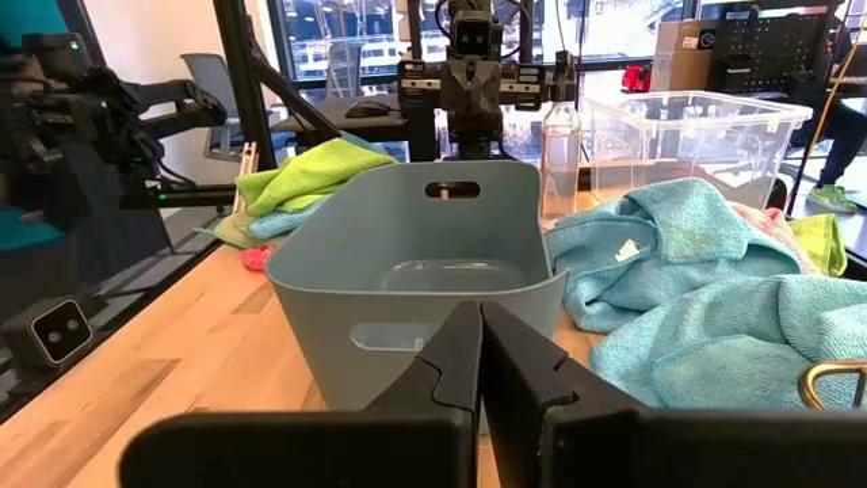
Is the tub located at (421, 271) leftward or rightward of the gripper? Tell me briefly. That's left.
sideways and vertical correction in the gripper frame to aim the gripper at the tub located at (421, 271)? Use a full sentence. It's 0.034 m left and 0.148 m down in the gripper's frame.
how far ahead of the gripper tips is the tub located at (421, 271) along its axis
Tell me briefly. Looks like 0.357 m.
